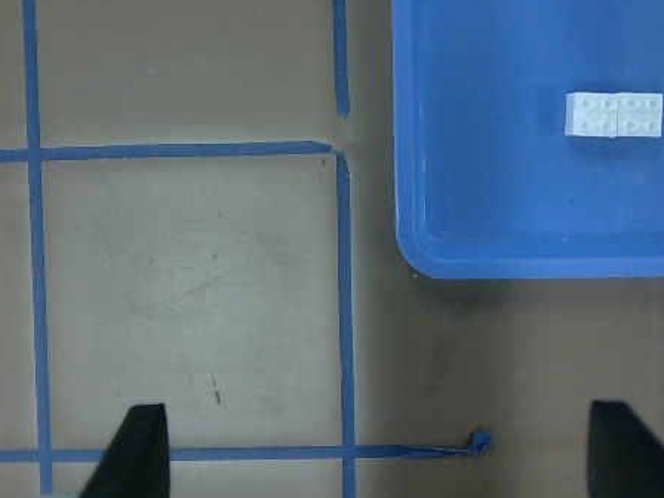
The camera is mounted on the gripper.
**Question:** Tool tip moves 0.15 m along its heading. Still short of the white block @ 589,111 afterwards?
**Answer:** yes

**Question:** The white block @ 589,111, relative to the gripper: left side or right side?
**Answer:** right

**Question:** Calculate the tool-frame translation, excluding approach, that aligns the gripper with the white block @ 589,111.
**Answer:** 0.176 m right and 0.055 m up

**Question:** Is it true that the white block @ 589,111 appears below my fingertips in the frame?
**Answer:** no

